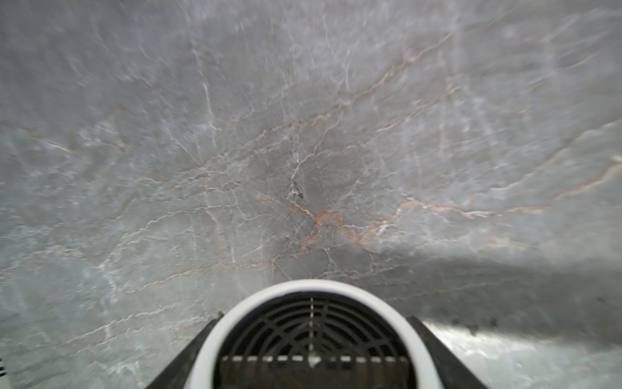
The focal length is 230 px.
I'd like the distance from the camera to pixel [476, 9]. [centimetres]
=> 11.0 centimetres
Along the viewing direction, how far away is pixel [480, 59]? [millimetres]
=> 113 millimetres
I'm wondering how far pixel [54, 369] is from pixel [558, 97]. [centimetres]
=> 36.7 centimetres
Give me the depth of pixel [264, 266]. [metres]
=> 0.141 metres
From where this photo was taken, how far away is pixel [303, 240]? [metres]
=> 0.136 metres
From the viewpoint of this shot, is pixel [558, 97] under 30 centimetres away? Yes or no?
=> Yes
